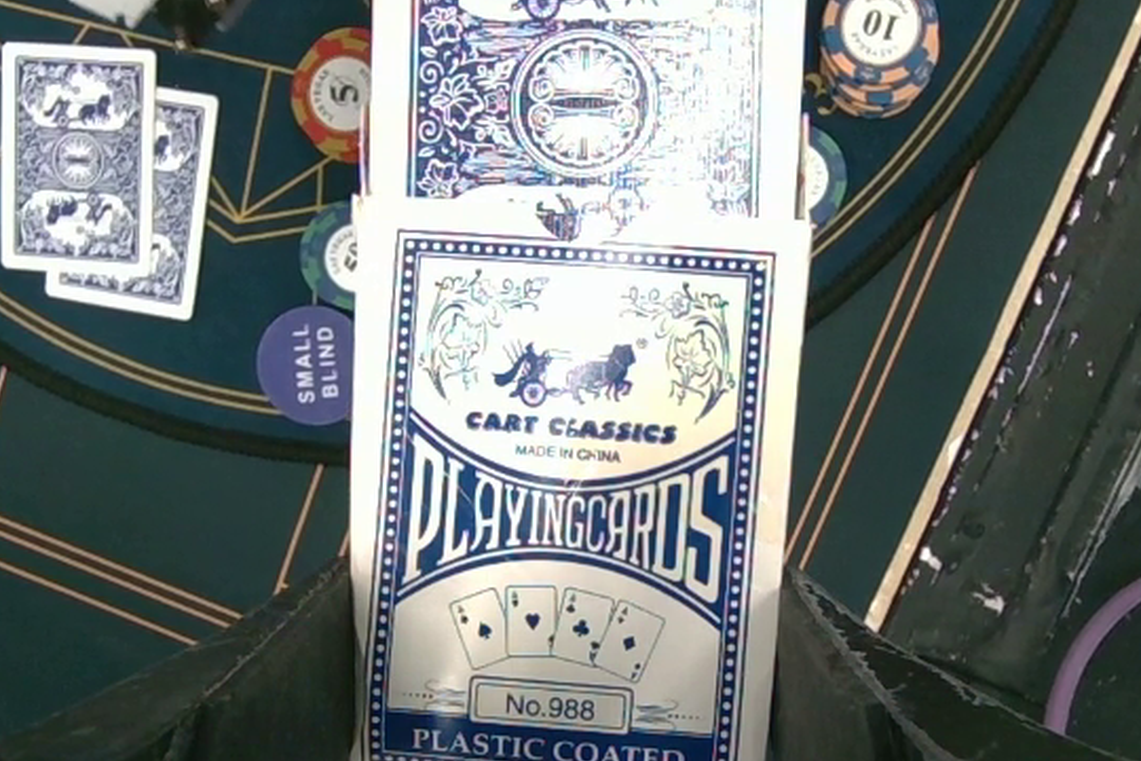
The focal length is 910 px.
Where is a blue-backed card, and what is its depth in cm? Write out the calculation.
Location: (79, 89)
Opposite edges: (73, 266), (78, 46)
Size in pixels = √((78 − 73)² + (266 − 46)²) = 220 px
Actual size ≈ 8.5 cm
Distance from the camera = focal length × actual size / size in pixels = 910 × 8.5 / 220 = 35.2 cm
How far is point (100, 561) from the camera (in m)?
0.382
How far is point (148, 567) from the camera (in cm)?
38.1
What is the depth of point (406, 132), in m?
0.136
